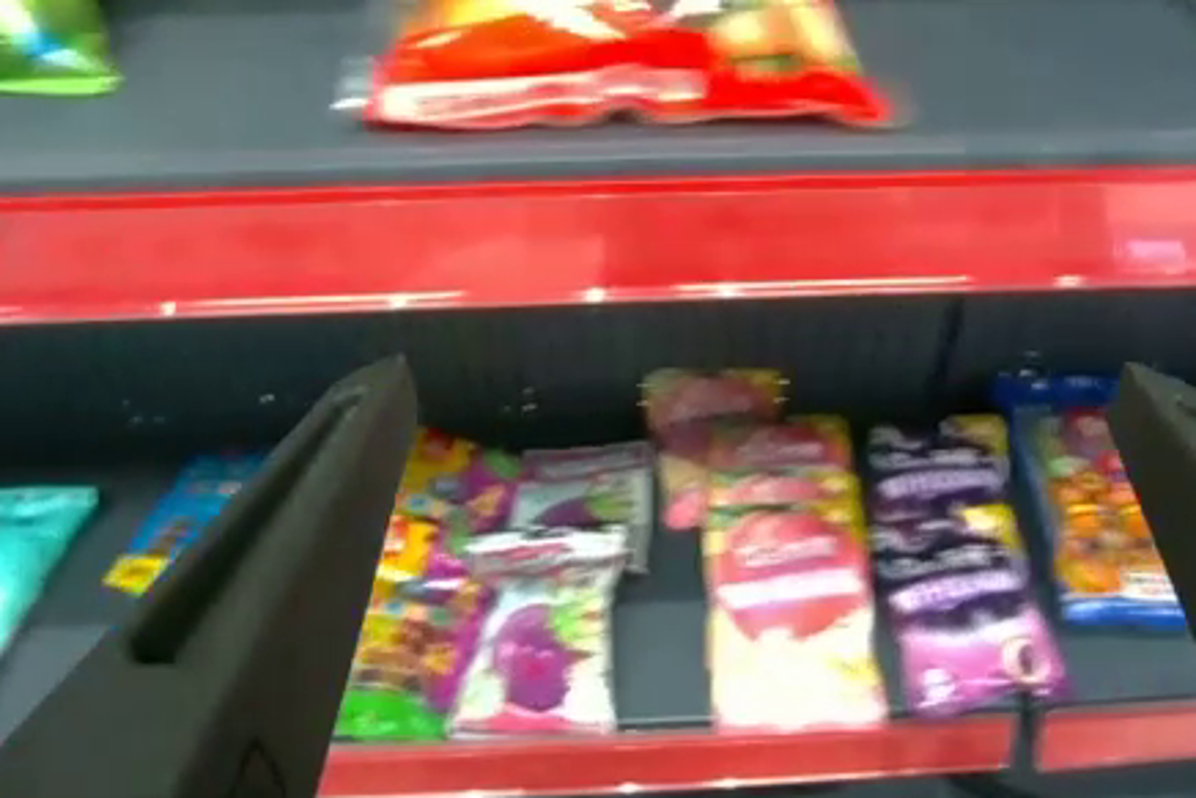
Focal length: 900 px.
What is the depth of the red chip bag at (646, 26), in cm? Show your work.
Physical size ≈ 15.1 cm
Edge pixels: (399, 26), (840, 26)
Size in the image = 840 - 399 = 441 px
Depth = focal length × physical size / size in the image = 900 × 15.1 / 441 = 30.8 cm
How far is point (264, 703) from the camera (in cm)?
8.0
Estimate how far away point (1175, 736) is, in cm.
61.5
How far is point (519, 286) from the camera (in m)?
0.295
